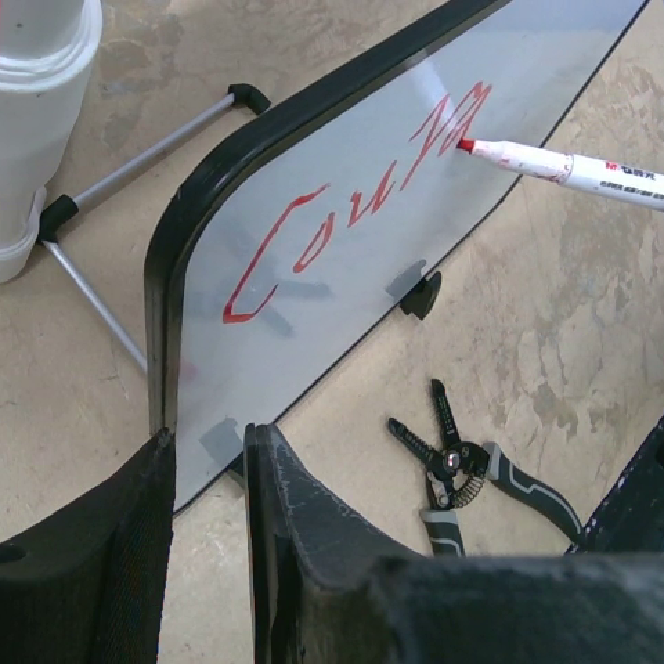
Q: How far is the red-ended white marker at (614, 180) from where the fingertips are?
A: Approx. 13.8 centimeters.
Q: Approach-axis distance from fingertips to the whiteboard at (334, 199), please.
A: Approx. 2.9 centimeters.
